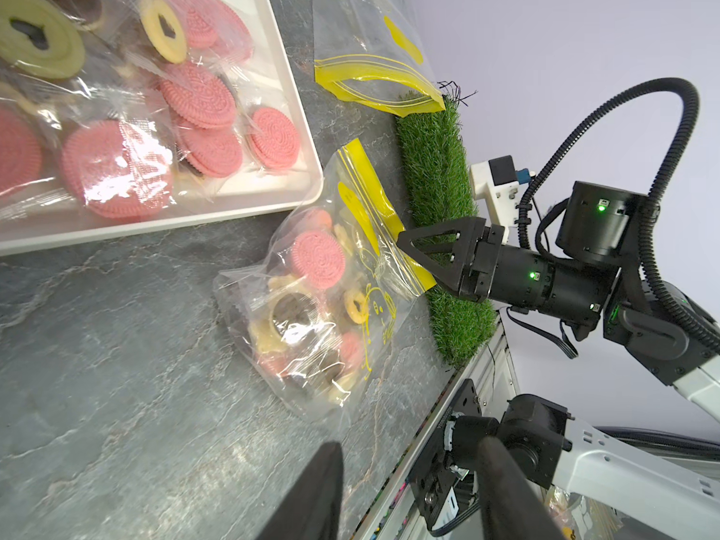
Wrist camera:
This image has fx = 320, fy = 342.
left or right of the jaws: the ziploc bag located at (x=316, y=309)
Looks like left.
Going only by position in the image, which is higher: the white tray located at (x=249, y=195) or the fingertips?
In the image, the white tray located at (x=249, y=195) appears higher than the fingertips.
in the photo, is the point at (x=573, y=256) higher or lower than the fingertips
In the photo, the point at (x=573, y=256) appears higher than the fingertips.
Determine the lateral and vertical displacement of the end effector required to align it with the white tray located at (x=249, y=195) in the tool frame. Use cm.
The gripper should go 11.7 centimeters left and 2.9 centimeters up.
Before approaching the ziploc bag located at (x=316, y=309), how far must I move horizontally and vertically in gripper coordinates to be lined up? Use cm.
Go 6.7 centimeters left and 4.4 centimeters down.
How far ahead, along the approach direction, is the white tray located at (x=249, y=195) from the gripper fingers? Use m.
0.181 meters from the fingertips.
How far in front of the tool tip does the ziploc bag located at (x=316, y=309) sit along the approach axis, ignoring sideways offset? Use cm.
I'd say 14.7 centimeters.
